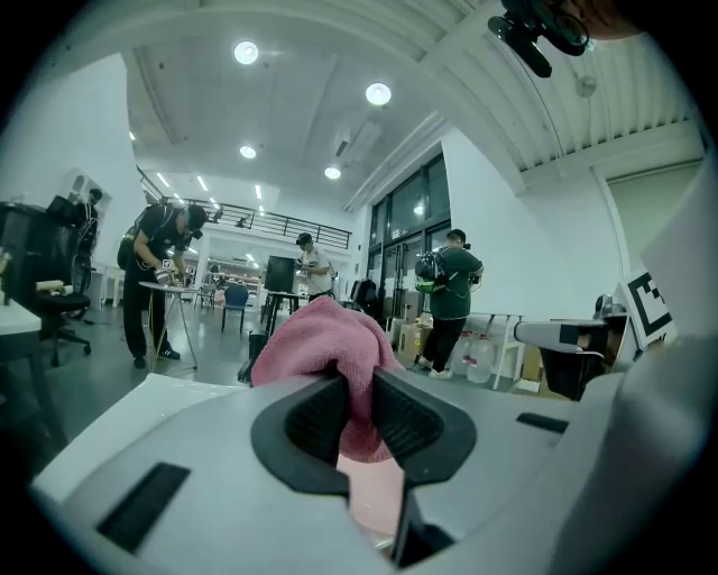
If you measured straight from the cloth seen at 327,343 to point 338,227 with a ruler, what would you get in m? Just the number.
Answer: 6.50
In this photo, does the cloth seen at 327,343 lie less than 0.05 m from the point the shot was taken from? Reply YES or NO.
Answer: NO
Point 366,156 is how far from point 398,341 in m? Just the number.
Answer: 4.98
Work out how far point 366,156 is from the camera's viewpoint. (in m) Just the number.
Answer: 4.30
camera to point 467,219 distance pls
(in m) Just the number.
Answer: 2.48
